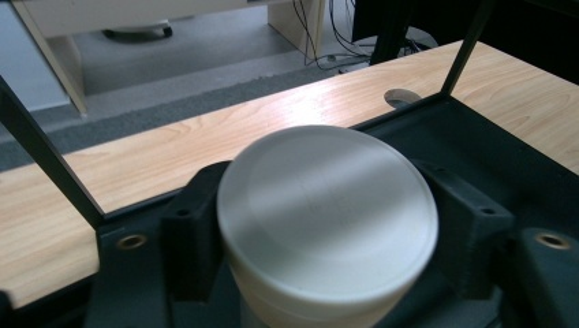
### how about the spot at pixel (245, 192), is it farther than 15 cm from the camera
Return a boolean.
false

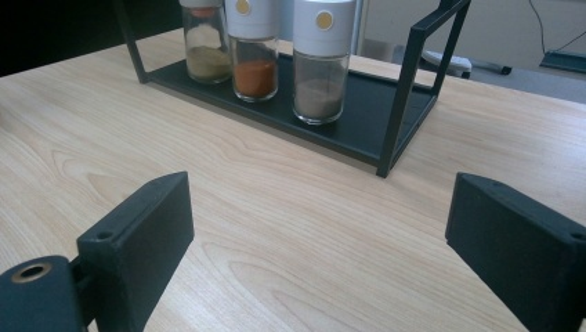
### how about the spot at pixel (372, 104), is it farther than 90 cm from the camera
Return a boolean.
false

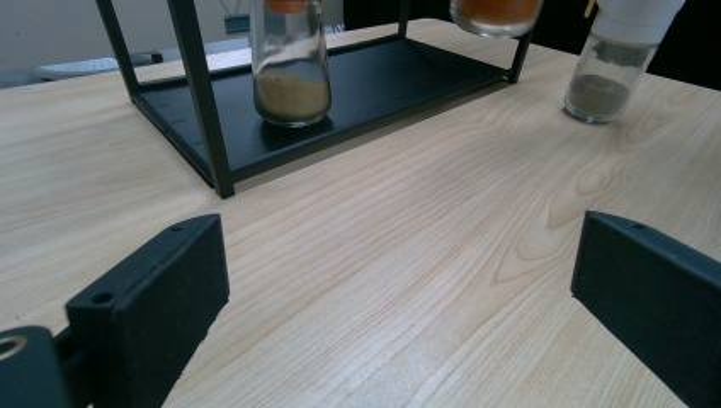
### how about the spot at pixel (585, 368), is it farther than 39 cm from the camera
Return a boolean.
false

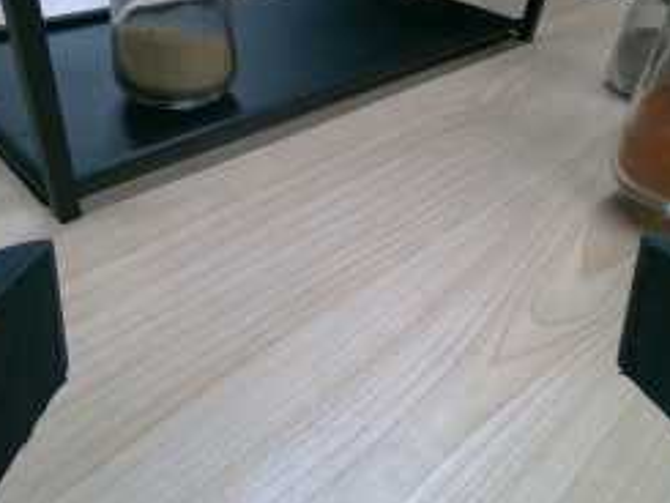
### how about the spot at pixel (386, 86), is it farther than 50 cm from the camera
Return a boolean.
false

